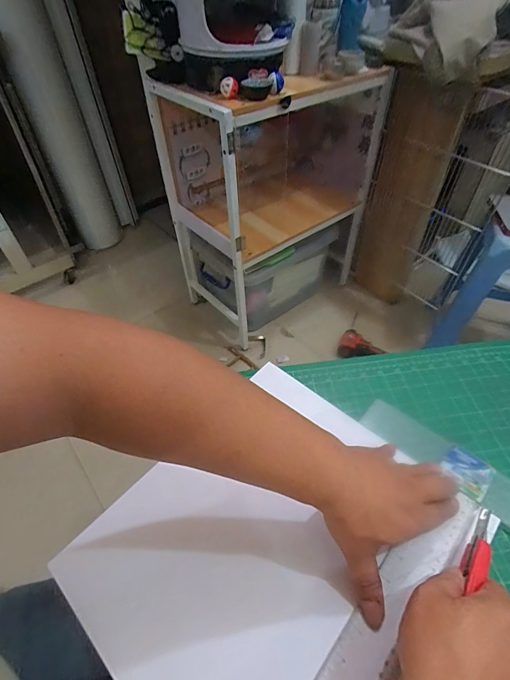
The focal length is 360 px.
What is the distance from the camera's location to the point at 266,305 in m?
1.266

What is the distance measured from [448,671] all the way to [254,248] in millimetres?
899

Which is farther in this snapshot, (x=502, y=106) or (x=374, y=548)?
(x=502, y=106)

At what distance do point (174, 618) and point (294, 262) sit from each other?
1001mm

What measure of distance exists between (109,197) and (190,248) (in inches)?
34.61

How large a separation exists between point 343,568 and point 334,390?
0.214 m

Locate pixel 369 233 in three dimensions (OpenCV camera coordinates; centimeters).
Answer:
(40.0, -37.3, 124.9)

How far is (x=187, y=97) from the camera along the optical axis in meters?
0.752

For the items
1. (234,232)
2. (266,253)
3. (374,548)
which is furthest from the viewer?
(266,253)

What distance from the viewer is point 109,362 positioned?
0.226 m

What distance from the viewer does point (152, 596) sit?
342mm

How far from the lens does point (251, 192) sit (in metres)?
1.174

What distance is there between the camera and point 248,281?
3.437 feet

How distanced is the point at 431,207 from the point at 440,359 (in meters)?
0.717

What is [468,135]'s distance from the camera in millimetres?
1151

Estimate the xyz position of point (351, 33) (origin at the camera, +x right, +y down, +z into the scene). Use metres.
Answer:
(0.221, -0.703, 0.818)

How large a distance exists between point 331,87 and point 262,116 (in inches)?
7.80

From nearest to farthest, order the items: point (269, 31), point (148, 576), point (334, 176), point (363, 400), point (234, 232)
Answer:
point (148, 576)
point (363, 400)
point (269, 31)
point (234, 232)
point (334, 176)

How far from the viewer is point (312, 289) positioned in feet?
4.462

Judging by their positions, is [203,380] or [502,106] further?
[502,106]

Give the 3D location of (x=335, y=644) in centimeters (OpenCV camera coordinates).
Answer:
(7.1, 26.5, 31.1)

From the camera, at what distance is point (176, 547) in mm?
368
